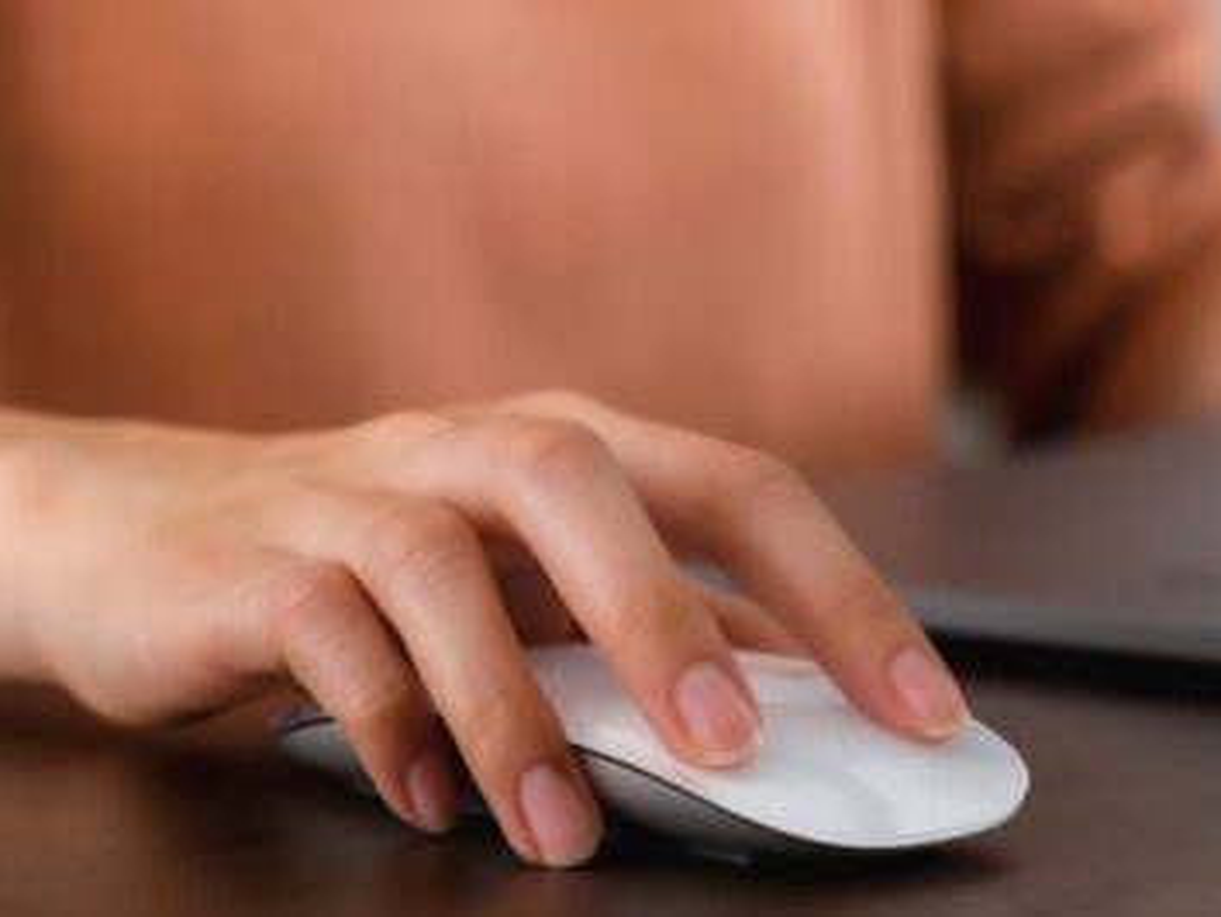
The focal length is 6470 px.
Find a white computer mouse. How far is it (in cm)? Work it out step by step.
Position in the image: (777, 784)
Endpoints: (281, 722), (1022, 791)
Size in the image = sqrt((1022 - 281)^2 + (791 - 722)^2) = 744 px
True size: about 10.3 cm
Depth = focal length * true size / size in the image = 6470 * 10.3 / 744 = 89.6 cm
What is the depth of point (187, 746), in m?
0.999
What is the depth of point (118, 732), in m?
1.011
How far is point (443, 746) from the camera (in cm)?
93.5
